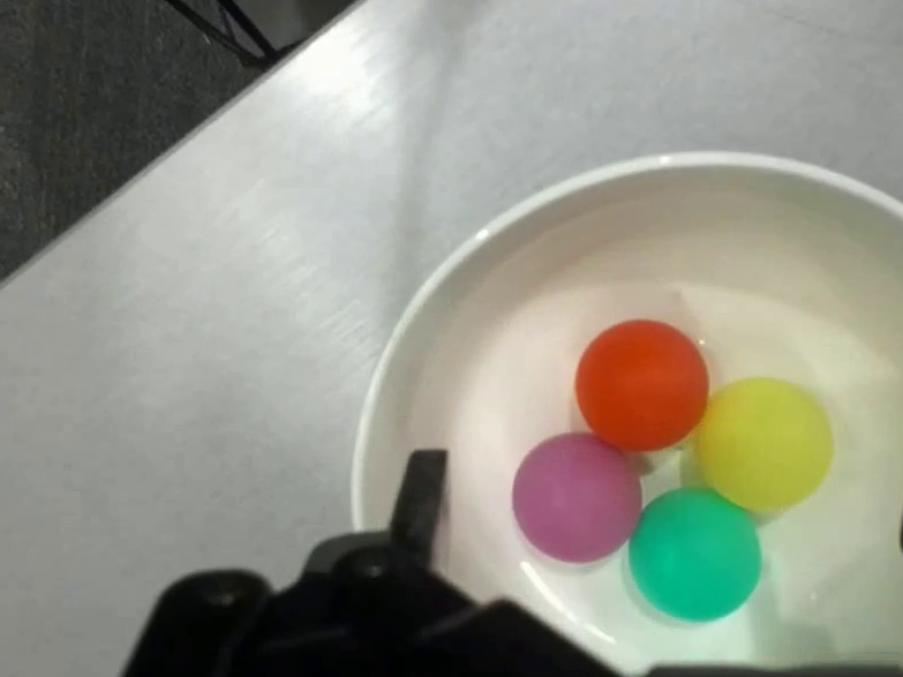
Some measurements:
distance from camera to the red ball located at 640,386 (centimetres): 24
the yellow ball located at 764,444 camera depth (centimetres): 24
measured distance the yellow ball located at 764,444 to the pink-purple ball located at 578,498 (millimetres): 55
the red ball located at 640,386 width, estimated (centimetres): 4
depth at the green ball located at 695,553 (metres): 0.24
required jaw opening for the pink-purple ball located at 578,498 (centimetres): 4
